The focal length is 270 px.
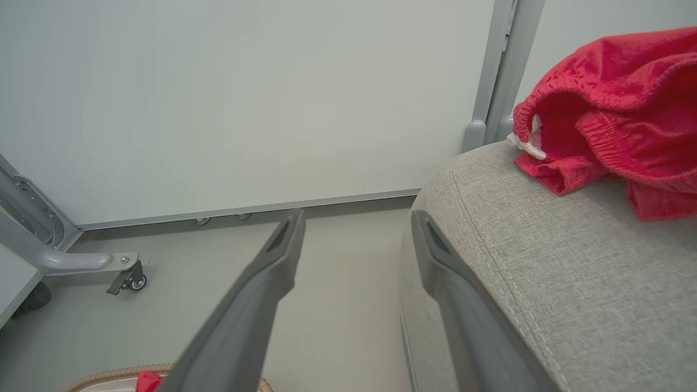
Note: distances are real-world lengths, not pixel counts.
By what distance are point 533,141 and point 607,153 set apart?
50 mm

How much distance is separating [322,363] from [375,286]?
16.8 centimetres

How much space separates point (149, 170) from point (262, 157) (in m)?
0.246

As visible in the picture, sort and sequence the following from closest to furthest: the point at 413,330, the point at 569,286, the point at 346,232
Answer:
1. the point at 569,286
2. the point at 413,330
3. the point at 346,232

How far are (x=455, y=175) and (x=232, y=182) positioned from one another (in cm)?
49.0

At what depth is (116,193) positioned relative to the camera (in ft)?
1.929

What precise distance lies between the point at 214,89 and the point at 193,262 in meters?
0.407

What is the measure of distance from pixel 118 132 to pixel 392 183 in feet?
1.859

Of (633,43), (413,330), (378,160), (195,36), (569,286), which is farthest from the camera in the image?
(378,160)

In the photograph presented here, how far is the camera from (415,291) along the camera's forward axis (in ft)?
0.880

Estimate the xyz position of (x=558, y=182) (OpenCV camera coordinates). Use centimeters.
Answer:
(15.4, -1.0, 19.2)

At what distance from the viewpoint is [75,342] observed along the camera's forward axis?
19.70 inches

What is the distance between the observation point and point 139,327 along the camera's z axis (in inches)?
20.26

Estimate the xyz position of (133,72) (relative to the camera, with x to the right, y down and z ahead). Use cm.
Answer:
(-36.3, -20.7, 43.5)

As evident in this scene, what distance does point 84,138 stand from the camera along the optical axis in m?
0.501

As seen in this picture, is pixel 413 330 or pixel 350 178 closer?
pixel 413 330

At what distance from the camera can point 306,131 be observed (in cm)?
52.4

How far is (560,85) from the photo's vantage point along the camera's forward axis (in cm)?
17.4

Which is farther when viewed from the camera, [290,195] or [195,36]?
[290,195]

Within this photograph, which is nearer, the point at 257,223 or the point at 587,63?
the point at 587,63

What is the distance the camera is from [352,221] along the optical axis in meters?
0.673

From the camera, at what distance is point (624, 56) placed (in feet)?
0.565

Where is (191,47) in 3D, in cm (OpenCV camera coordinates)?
(-25.2, -23.8, 41.9)
